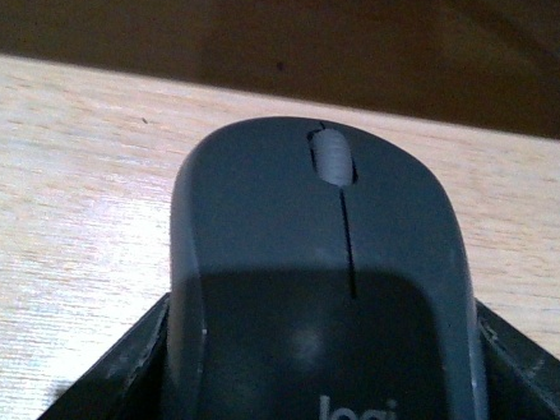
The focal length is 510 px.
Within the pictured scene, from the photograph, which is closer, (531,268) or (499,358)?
(499,358)

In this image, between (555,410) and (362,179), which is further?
(362,179)

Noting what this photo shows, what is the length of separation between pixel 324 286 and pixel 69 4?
0.340ft

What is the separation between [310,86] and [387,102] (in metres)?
0.021

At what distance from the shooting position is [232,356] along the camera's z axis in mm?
73

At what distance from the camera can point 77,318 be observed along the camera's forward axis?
4.01 inches

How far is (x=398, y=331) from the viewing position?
77 millimetres

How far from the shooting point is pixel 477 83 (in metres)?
0.145

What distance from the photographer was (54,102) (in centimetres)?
11.9

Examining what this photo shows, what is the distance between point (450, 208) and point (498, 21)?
0.091 meters

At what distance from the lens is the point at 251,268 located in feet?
0.260

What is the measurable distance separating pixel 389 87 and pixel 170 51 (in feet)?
0.195

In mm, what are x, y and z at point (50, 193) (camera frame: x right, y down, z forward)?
(-50, -4, 110)

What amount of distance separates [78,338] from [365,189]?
63mm

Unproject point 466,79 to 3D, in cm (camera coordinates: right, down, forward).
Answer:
(5.3, -3.7, 14.4)

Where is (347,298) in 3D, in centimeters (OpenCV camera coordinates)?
(1.0, 1.3, 7.8)

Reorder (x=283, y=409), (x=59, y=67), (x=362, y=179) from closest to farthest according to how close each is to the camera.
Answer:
(x=283, y=409) < (x=362, y=179) < (x=59, y=67)

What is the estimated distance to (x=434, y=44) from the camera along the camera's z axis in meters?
0.148

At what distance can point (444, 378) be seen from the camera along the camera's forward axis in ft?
0.248

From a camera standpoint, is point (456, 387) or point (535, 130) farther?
point (535, 130)

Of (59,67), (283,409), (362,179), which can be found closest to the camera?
(283,409)

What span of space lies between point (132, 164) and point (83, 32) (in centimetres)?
4.0

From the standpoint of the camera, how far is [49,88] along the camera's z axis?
11.9cm
